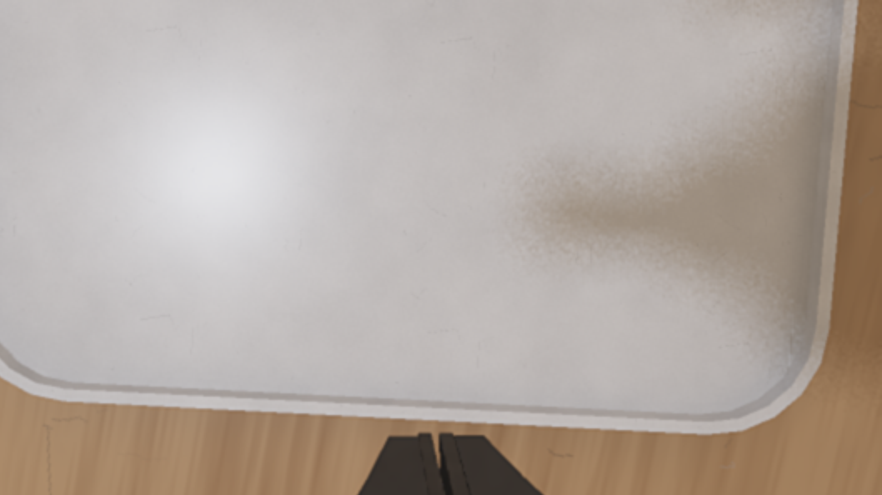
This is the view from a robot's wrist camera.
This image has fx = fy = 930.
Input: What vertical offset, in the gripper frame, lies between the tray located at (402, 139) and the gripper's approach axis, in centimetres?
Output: 3.8 cm up.
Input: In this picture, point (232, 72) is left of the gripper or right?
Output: Left.
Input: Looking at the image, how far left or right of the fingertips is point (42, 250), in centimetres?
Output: 12.4 cm left.
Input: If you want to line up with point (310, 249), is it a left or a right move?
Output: Left.
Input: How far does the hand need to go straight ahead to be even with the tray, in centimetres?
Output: 19.5 cm.
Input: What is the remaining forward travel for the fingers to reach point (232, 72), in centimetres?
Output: 19.6 cm.
